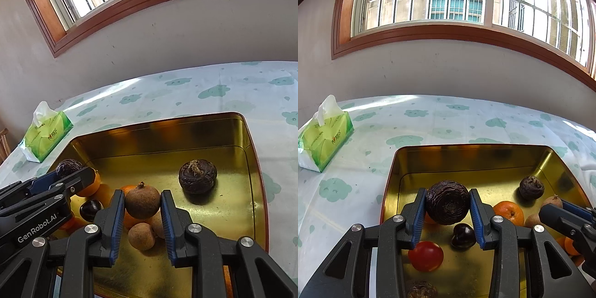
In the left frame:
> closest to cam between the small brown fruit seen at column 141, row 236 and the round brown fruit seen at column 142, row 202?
the round brown fruit
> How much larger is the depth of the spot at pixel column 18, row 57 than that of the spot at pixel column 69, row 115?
31.1 centimetres
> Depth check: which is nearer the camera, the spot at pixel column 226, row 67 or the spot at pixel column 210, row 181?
the spot at pixel column 210, row 181
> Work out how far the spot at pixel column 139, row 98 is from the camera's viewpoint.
39.7 centimetres
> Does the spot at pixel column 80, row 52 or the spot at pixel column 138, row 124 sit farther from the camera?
the spot at pixel column 80, row 52
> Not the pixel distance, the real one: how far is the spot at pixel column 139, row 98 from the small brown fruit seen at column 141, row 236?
32.5 centimetres
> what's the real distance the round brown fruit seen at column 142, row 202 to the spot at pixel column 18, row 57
130.7 centimetres
